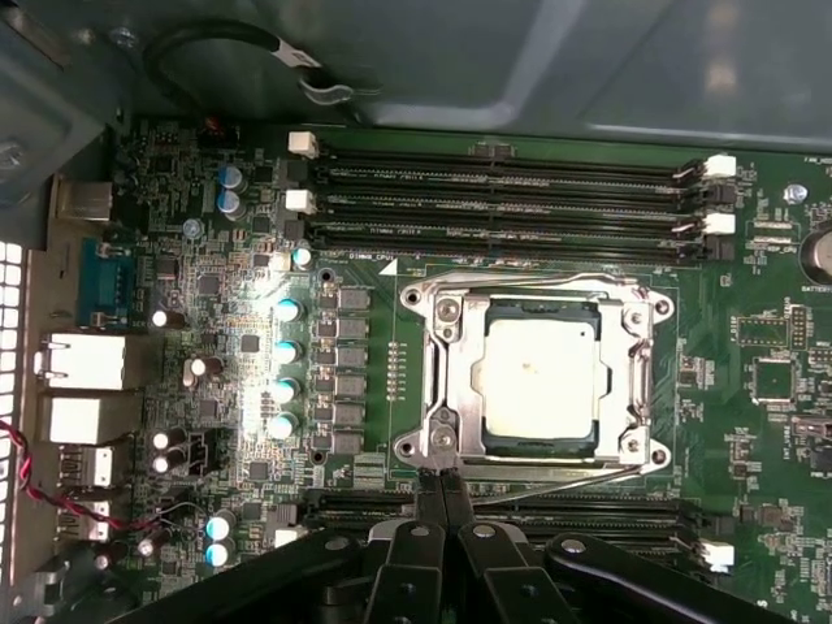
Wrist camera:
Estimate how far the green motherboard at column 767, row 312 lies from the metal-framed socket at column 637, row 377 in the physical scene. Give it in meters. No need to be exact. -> Roughly 0.06 meters.
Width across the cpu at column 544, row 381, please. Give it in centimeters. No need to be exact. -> Roughly 4 centimeters.
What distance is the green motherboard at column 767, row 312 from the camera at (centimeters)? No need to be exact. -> Roughly 20 centimeters.
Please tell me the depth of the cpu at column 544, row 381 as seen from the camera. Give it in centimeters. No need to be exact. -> Roughly 19 centimeters.
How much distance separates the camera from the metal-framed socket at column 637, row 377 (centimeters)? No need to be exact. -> Roughly 19 centimeters.
